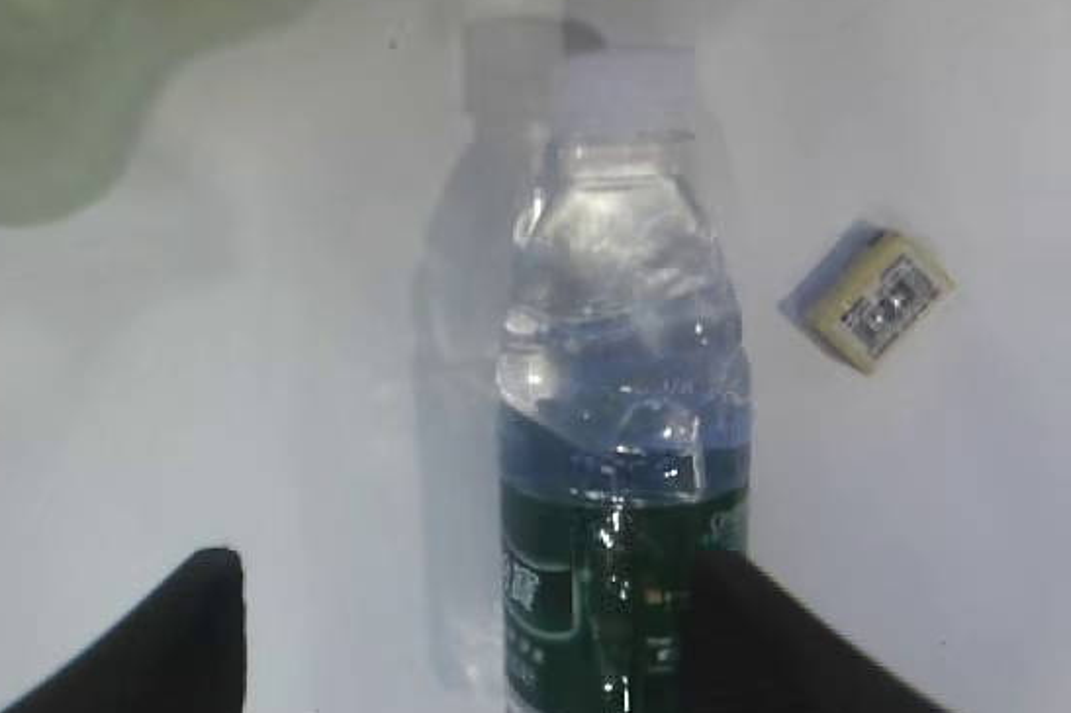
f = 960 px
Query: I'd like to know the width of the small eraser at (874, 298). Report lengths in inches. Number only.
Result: 1
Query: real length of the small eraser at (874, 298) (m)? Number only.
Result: 0.03
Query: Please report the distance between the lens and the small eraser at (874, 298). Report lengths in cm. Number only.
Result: 25
